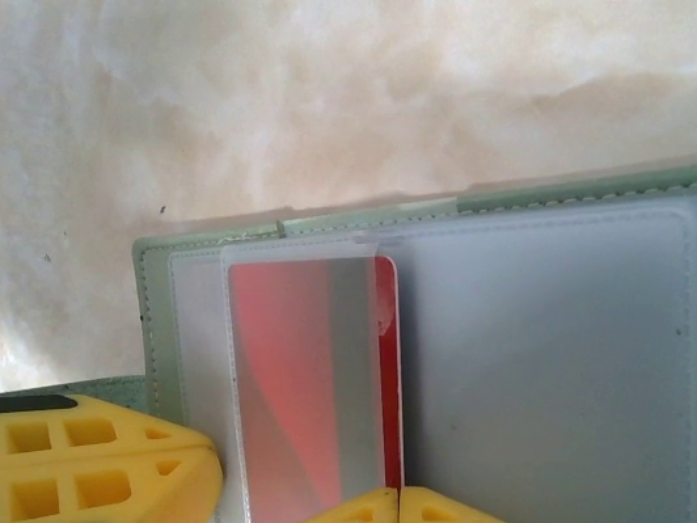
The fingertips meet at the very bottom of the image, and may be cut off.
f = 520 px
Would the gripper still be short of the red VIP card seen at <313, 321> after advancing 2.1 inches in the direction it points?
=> no
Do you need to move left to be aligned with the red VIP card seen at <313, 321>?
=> yes
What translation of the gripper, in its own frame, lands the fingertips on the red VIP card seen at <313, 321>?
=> left 0.7 inches, then up 1.0 inches, then forward 1.2 inches
